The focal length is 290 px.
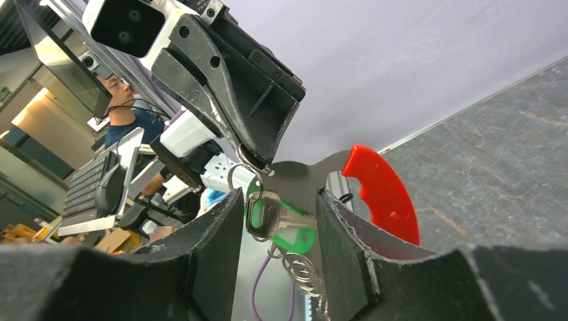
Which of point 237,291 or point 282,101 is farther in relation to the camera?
point 237,291

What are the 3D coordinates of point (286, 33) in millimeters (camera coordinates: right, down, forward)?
(8, -284, 640)

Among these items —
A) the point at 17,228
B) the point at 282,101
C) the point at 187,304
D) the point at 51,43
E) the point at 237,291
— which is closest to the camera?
the point at 187,304

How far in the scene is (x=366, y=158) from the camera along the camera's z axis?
0.516ft

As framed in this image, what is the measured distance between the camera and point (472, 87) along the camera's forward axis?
0.69m

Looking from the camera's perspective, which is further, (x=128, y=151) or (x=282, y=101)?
(x=128, y=151)

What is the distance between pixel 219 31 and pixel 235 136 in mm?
97

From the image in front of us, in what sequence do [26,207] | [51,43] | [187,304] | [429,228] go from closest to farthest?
[187,304], [429,228], [51,43], [26,207]

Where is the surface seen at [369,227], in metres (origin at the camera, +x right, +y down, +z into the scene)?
(0.028, 0.021, 0.093)

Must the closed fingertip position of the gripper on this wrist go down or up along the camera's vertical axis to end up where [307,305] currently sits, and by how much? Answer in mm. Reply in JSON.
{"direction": "down", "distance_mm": 245}

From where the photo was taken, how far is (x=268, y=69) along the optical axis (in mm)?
214

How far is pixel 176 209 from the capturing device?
174.1cm

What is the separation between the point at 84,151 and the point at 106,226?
4.94 metres

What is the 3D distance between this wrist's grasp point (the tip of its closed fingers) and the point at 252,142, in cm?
3.2

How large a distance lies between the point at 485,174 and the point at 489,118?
0.15 meters

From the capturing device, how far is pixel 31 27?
554 mm

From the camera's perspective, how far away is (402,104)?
0.73 metres

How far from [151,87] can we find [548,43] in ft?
2.99

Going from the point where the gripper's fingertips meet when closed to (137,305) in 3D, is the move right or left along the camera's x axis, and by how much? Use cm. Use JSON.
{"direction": "left", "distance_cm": 2.0}

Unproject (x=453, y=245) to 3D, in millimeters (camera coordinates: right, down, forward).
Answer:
(264, 130, 443)

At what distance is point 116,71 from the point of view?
67.3 centimetres

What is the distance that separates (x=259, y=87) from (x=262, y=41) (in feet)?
1.61

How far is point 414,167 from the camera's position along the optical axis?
24.11 inches

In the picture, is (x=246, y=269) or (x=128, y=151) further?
(x=246, y=269)

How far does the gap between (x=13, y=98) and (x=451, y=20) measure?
223.48 inches

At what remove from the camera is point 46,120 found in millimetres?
4364

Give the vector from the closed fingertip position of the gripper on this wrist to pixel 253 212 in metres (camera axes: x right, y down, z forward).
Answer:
(-0.014, 0.010, 0.001)
